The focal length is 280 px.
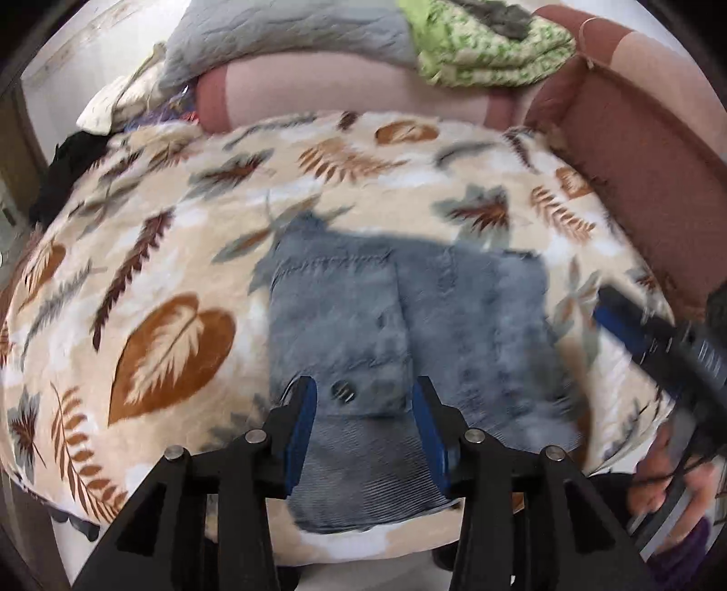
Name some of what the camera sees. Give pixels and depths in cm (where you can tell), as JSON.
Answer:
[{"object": "pants", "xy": [400, 318], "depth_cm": 18.5}, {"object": "leaf-print blanket", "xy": [150, 254], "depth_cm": 27.3}, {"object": "pink bolster", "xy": [345, 86], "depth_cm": 46.5}, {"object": "green patterned quilt", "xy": [491, 49]}, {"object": "grey pillow", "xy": [286, 32]}, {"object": "maroon headboard", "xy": [644, 164]}]

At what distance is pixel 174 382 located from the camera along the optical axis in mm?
195

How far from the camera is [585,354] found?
0.235 m

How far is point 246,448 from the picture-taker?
0.071 metres

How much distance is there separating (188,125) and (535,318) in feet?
2.508

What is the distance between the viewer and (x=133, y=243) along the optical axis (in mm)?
279

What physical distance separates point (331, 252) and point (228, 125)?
0.553 metres

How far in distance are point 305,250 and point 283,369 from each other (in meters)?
0.094

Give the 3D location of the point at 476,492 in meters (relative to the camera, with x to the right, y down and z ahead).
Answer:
(0.028, 0.044, 0.053)

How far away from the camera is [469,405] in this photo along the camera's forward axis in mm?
161

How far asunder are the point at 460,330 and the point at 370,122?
517 mm

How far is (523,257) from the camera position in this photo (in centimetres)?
23.8

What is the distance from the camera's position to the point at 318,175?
1.189 feet

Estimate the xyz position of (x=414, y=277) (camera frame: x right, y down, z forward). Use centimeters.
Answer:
(3.9, -2.7, 20.4)

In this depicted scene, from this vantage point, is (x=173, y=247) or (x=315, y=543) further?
(x=173, y=247)

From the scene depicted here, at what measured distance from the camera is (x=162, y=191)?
341 millimetres

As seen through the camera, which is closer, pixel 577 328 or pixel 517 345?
pixel 517 345

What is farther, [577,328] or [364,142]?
[364,142]
